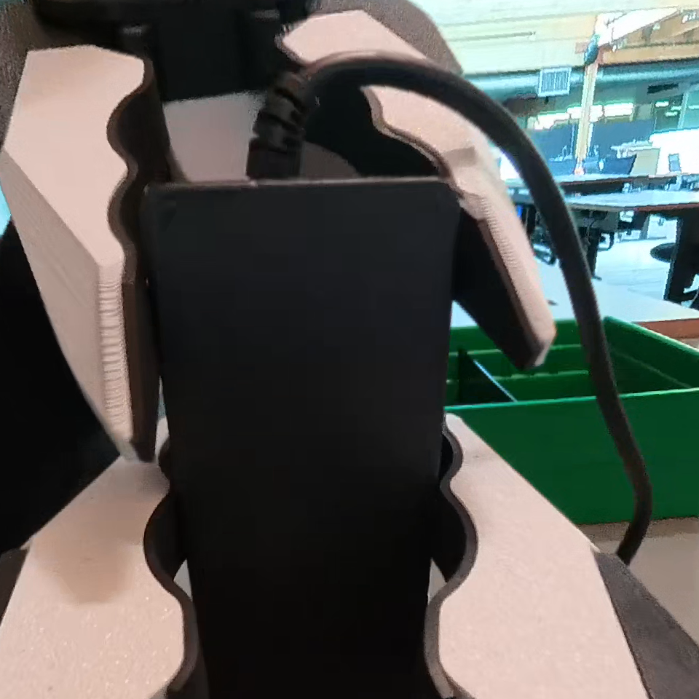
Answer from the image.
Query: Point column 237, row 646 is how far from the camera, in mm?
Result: Roughly 103 millimeters from the viewpoint.
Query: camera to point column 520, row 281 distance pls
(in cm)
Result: That's 9.4 centimeters.
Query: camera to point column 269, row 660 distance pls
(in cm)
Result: Somewhere near 10.4 centimeters.
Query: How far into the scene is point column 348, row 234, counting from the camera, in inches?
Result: Approximately 3.6 inches.
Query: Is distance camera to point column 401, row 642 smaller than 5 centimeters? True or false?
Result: False.
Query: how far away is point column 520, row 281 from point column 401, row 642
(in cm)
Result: Approximately 7.1 centimeters.
